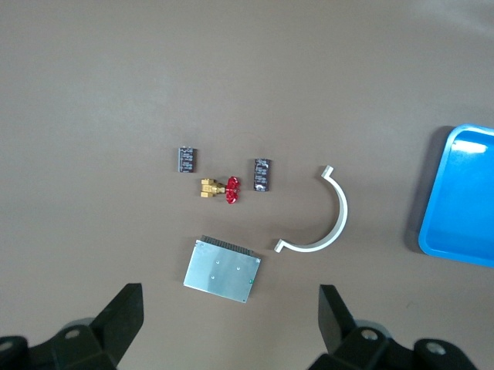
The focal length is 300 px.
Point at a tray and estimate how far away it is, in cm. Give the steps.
Location: (457, 231)
Opposite edges: (456, 128), (456, 260)
Apparent span = 260 - 128 = 132 px
Real span: about 26.1 cm
Distance from the camera = focal length * real span / apparent span = 300 * 26.1 / 132 = 59.3 cm
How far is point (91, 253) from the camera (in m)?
0.611
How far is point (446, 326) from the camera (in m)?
0.648
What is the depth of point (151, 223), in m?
0.606
